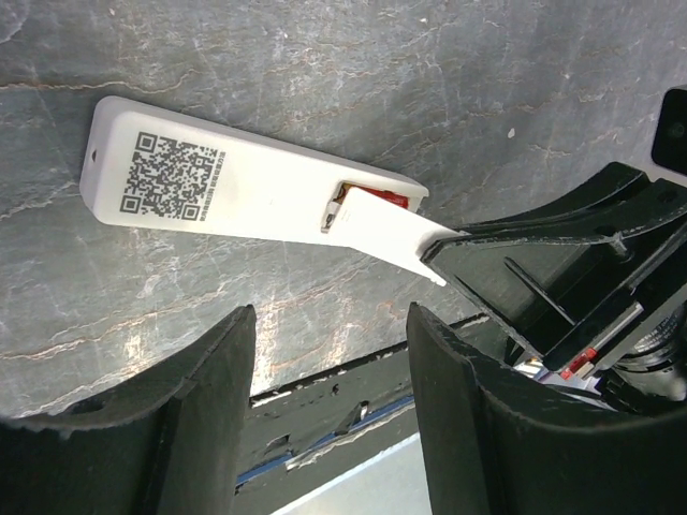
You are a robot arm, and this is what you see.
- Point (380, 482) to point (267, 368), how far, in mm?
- 240mm
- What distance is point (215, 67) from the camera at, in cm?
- 15.5cm
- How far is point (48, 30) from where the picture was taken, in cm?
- 12.2cm
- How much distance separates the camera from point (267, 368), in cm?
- 24.9cm
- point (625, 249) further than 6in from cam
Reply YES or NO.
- YES
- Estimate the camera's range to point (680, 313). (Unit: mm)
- 233mm
